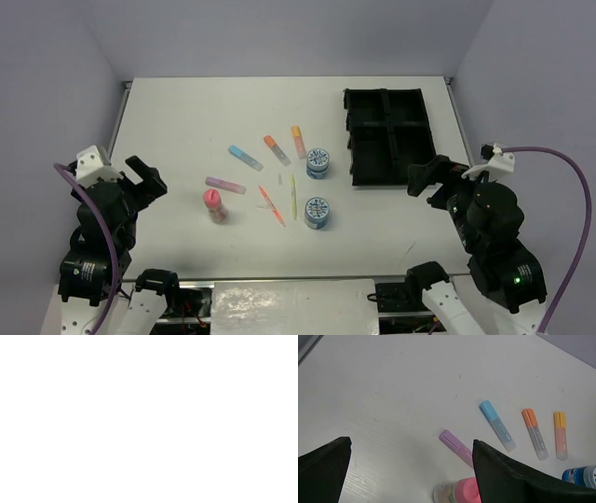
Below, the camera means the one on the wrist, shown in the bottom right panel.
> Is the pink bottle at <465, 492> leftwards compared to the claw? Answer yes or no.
No
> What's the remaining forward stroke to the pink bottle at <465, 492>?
30 mm from the fingertips.
